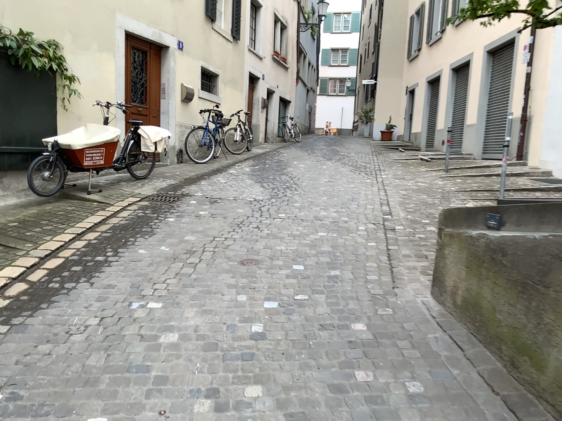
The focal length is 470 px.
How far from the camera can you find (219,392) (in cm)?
222

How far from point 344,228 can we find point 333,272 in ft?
4.33

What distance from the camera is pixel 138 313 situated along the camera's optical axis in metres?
2.97

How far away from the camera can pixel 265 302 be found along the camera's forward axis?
3127mm

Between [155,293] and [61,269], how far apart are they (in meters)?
0.92

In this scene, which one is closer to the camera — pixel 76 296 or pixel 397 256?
pixel 76 296

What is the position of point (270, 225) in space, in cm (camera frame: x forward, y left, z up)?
(494, 7, -16)

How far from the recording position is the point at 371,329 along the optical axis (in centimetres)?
280

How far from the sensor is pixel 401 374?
2357 mm

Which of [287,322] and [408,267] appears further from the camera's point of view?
[408,267]

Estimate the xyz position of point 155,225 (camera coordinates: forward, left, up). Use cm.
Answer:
(483, 124, -16)

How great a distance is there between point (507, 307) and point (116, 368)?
2.03 metres

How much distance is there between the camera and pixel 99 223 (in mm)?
4777

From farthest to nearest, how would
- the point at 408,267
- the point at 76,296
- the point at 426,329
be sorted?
the point at 408,267 → the point at 76,296 → the point at 426,329

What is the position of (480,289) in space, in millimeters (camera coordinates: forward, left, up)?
(2656, -1160, -447)

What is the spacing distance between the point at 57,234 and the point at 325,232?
8.45ft

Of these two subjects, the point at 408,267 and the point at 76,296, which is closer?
the point at 76,296

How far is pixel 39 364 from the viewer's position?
7.97ft

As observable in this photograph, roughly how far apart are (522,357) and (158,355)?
1849mm

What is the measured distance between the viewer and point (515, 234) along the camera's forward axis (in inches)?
93.7

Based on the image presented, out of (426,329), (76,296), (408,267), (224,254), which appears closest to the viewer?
(426,329)

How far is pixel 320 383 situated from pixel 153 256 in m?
2.14

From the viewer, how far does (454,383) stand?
7.52ft
